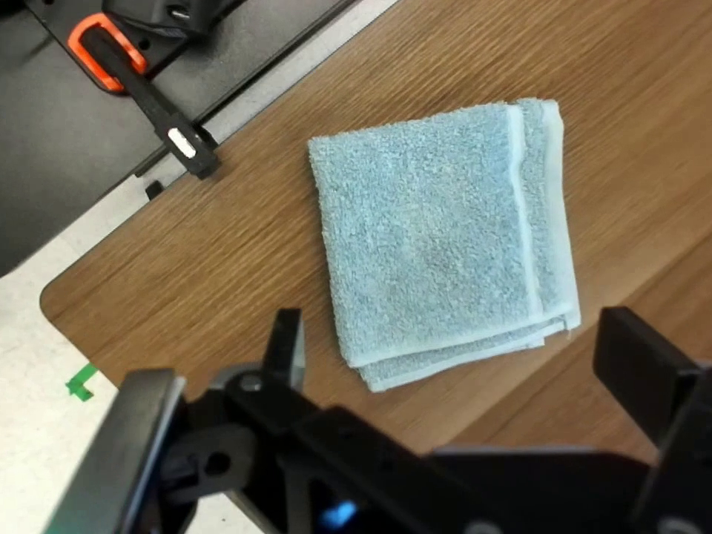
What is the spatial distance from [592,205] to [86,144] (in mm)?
349

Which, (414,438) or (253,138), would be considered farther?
(414,438)

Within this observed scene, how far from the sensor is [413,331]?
0.387 metres

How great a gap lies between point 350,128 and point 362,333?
0.140m

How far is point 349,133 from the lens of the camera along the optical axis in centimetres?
35.9

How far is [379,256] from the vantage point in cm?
37.3

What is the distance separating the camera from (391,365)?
0.392 metres

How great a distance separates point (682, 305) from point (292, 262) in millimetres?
307

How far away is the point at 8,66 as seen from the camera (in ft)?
1.086

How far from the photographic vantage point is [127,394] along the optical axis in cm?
10.6

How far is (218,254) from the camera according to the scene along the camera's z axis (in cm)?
36.7

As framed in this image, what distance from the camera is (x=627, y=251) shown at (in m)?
0.410

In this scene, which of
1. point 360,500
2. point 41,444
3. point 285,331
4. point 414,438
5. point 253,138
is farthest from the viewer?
point 41,444

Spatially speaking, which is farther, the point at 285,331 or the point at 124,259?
the point at 124,259

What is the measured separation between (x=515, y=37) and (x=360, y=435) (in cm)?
35.2

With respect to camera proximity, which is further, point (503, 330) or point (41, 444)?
point (41, 444)

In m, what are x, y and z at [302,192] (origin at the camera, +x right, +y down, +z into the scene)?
(-0.036, -0.050, 0.367)

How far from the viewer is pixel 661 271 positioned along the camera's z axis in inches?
16.43

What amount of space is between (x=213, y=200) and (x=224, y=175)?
18mm

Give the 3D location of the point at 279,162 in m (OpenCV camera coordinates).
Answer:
(-0.051, -0.069, 0.362)

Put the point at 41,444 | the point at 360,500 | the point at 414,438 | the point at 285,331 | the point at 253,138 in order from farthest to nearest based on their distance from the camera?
the point at 41,444, the point at 414,438, the point at 253,138, the point at 285,331, the point at 360,500

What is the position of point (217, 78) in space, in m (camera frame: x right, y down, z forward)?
(-0.087, -0.120, 0.347)

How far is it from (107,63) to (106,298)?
14.8 cm
